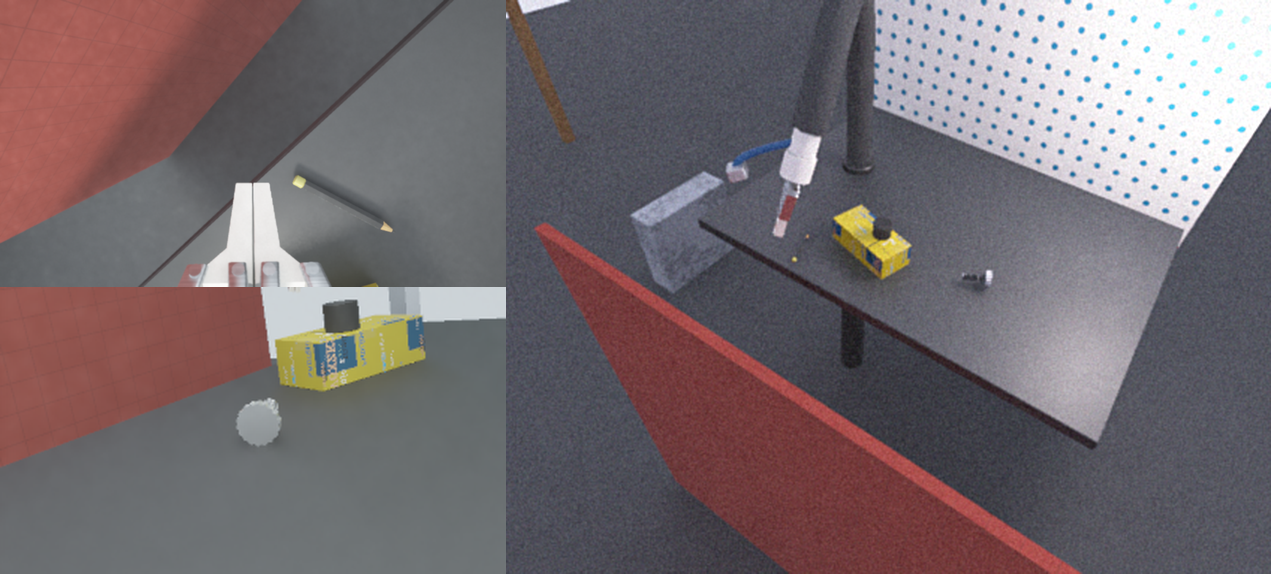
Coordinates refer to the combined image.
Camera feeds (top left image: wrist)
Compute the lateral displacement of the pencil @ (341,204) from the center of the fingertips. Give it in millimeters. Right 77 millimeters
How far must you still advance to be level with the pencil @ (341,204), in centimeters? 5 centimeters
